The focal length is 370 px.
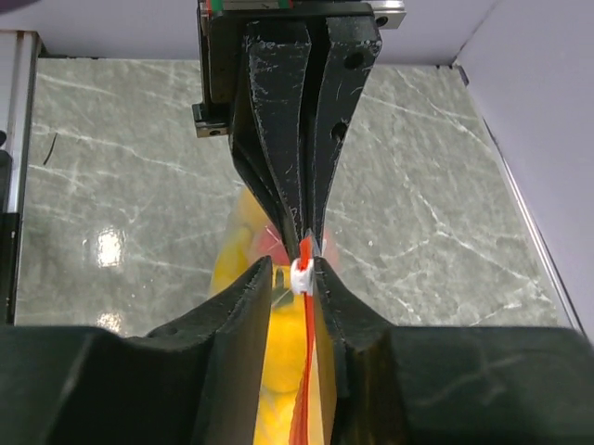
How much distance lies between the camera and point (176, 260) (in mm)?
449

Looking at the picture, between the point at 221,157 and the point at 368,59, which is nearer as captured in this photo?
the point at 368,59

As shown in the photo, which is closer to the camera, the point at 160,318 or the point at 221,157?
the point at 160,318

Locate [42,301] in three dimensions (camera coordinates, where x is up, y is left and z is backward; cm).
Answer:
(-9.0, 29.0, -40.0)

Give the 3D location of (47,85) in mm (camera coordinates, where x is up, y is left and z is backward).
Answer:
(186, 354, -499)

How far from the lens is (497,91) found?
0.653m

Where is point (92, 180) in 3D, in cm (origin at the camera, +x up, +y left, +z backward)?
(5.1, 27.0, -46.3)

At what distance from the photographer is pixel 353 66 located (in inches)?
5.46

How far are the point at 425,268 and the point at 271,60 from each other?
0.456 m

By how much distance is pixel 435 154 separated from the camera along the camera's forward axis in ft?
1.994

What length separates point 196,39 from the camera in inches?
22.57

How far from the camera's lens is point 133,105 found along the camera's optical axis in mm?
516

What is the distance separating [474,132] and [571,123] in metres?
0.145

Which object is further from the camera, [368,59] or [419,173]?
[419,173]

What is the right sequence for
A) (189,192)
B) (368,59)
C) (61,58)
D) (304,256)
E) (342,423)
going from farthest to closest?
(61,58), (189,192), (304,256), (368,59), (342,423)

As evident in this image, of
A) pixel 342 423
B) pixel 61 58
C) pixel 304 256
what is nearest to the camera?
pixel 342 423

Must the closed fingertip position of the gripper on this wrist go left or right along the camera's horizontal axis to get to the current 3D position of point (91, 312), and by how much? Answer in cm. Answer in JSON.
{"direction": "left", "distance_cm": 23.4}

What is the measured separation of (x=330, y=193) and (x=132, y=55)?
1.276 ft

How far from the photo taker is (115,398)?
0.036m

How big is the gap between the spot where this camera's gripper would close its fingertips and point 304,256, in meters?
0.023

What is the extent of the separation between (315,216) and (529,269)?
525mm

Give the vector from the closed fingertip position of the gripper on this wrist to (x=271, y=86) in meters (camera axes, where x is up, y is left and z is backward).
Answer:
(0.068, 0.007, 0.015)

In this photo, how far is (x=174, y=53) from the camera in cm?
59.0

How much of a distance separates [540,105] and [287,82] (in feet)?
1.973

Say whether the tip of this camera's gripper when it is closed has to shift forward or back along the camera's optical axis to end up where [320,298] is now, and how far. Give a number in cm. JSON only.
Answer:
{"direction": "back", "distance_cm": 5.1}

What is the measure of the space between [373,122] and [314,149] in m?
0.473

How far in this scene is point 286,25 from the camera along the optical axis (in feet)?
0.409
